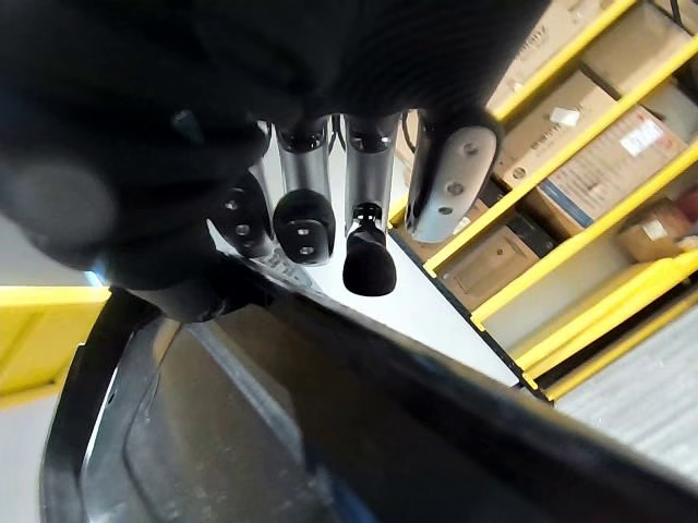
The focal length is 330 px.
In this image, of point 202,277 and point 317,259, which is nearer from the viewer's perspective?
point 202,277

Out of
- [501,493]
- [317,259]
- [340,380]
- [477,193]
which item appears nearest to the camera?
[501,493]

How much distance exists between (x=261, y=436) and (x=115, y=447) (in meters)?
0.107

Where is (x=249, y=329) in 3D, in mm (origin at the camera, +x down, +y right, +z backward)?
(17, -26, -96)

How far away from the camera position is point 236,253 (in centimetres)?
10.8

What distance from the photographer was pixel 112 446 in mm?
152

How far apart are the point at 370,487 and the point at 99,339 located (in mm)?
145

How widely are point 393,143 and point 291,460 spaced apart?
0.319 ft

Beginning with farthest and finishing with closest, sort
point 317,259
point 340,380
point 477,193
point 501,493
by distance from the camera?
point 317,259, point 477,193, point 340,380, point 501,493

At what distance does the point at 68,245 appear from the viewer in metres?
0.060

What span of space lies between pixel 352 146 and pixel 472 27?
64 millimetres

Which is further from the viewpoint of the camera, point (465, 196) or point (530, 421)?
point (465, 196)

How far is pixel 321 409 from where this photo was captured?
0.077 metres

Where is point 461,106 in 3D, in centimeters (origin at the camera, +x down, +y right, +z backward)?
(-3.2, 2.3, -6.3)

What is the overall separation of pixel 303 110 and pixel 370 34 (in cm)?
1.8

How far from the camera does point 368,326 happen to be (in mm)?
71

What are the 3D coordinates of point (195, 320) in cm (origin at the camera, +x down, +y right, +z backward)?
(1.4, -4.0, -9.3)

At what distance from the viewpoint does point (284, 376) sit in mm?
88

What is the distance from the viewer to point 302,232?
4.37 inches

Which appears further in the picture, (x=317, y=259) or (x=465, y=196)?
(x=317, y=259)

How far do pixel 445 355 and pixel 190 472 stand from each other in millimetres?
98

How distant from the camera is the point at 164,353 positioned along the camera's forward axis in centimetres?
12.8

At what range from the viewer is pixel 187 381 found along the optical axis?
0.113 meters
